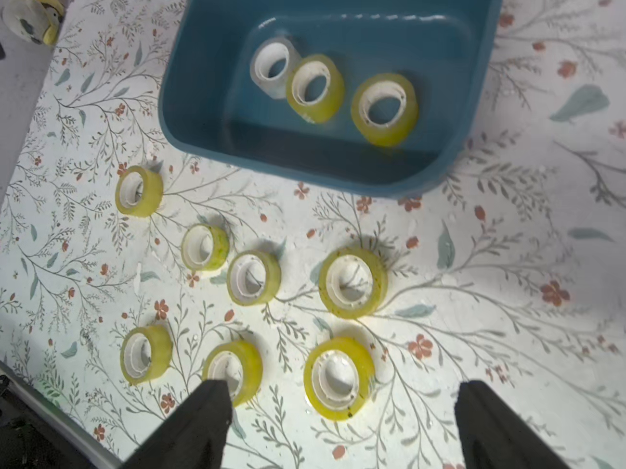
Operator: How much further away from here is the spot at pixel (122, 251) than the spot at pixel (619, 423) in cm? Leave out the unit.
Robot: 20.5
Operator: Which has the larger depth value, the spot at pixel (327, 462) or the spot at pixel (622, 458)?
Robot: spot at pixel (327, 462)
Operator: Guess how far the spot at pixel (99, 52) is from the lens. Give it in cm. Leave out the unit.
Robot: 45.4
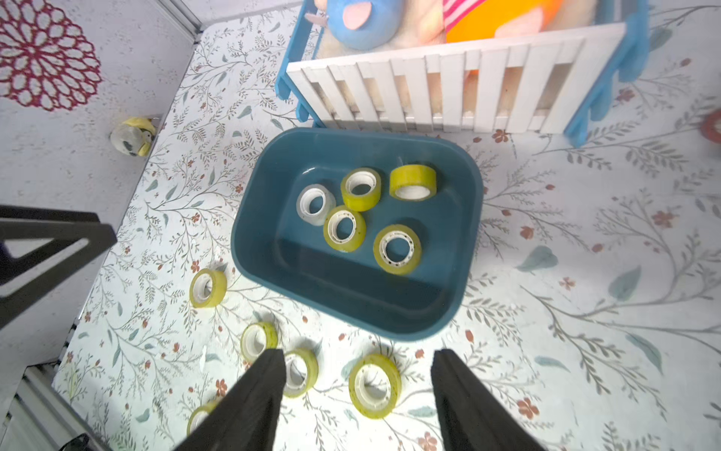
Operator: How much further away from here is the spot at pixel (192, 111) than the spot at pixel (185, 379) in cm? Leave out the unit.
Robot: 16.0
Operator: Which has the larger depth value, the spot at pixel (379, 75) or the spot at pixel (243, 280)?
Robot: spot at pixel (243, 280)
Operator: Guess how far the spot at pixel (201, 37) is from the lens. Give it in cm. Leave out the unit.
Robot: 56.1
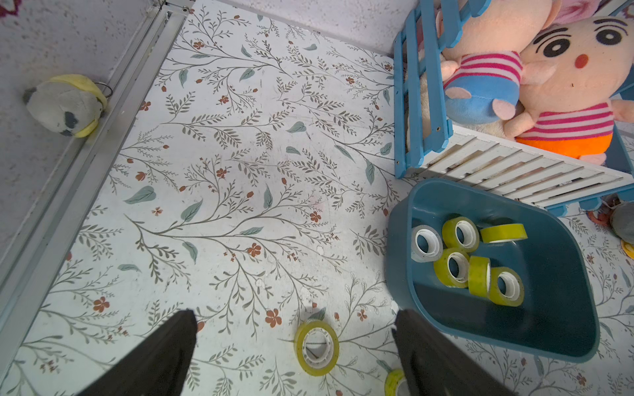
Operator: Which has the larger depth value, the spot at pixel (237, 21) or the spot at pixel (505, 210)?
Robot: spot at pixel (237, 21)
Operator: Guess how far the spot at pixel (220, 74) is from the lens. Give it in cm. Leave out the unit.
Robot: 34.3
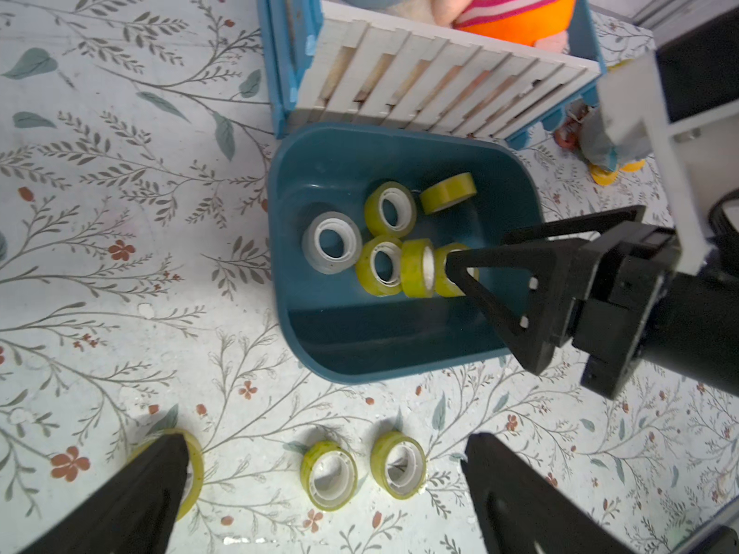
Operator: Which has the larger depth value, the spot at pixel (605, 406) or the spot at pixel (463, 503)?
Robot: spot at pixel (605, 406)
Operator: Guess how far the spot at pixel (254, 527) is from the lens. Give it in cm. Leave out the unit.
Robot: 21.2
